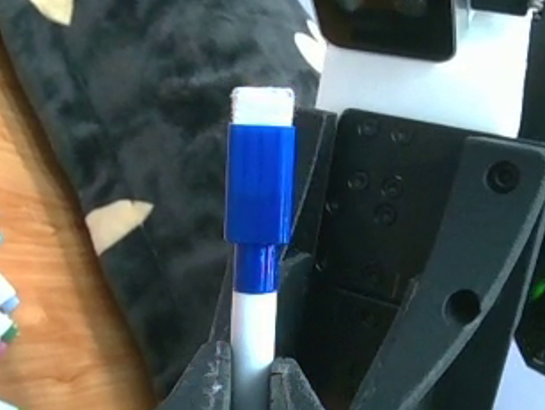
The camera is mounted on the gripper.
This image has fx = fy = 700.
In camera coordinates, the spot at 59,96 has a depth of 51.7 centimetres.
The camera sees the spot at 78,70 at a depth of 52.1 centimetres.
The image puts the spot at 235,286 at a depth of 13.6 centimetres.
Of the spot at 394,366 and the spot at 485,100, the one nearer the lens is the spot at 394,366.
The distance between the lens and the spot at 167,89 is 49.4 centimetres.
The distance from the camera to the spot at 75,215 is 52.7 centimetres.
